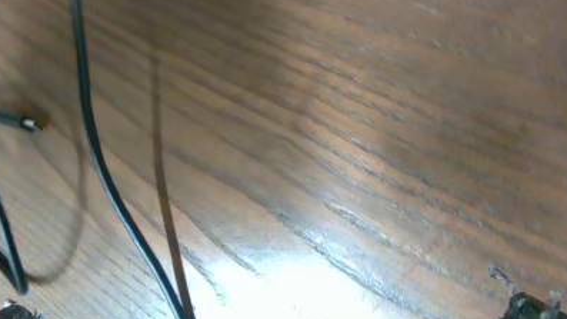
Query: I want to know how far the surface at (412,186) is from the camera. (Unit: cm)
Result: 15.9
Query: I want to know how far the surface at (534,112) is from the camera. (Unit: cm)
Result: 14.5
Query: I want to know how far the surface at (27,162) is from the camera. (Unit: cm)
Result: 23.9
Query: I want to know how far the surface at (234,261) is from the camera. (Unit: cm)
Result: 18.6
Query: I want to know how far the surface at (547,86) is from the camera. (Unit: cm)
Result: 14.4
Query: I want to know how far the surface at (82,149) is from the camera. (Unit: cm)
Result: 22.3
